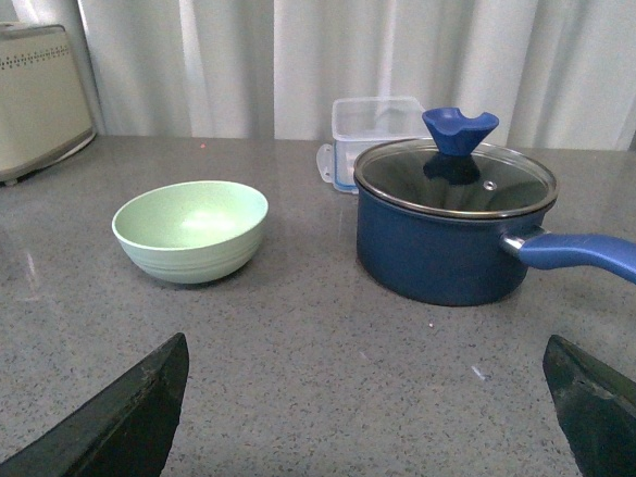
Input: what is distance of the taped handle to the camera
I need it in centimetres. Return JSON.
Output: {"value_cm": null}
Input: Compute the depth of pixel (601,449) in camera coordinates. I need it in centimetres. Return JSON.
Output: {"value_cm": 8.0}
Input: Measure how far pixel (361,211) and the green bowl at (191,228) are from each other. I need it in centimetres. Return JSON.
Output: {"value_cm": 17.3}
